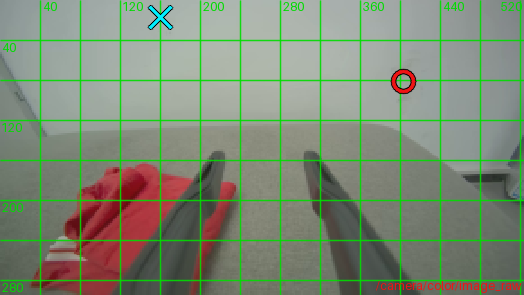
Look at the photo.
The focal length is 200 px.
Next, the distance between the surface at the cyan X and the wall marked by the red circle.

78.8 cm

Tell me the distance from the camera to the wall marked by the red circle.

63.4 cm

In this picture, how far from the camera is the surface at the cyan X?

59.6 cm

